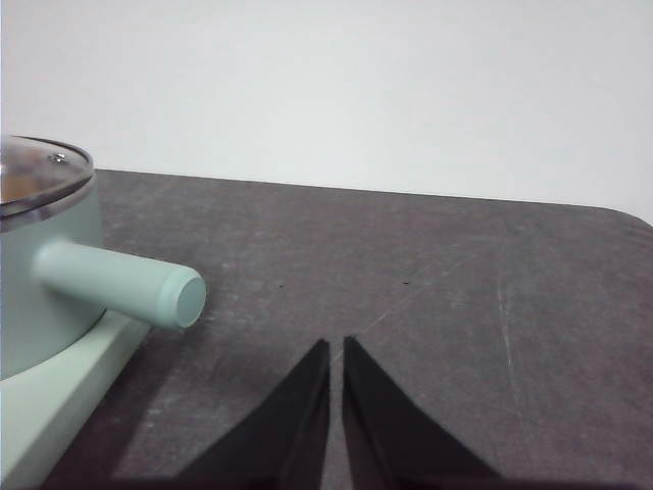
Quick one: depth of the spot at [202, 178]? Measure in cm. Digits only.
73.9
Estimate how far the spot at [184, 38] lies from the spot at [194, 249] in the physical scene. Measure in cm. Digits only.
34.0
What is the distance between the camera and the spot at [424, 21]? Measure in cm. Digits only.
63.6
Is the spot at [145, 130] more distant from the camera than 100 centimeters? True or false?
false
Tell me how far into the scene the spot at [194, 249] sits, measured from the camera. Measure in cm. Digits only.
51.0
